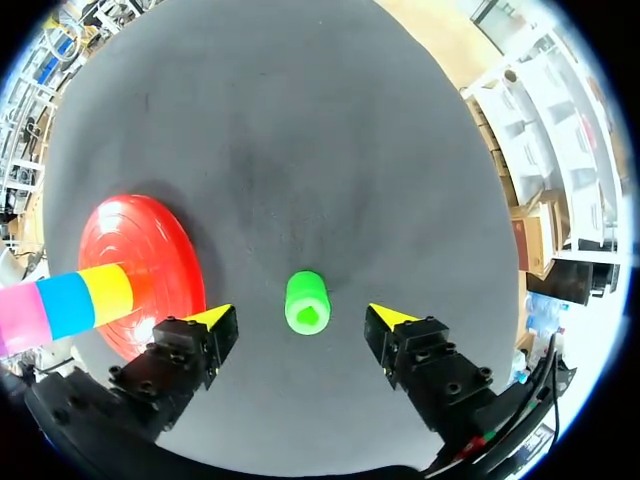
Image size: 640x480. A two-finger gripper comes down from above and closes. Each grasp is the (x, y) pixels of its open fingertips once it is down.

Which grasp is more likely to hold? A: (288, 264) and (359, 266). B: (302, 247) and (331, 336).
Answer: B

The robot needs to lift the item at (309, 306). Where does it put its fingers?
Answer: [[273, 296], [343, 294]]

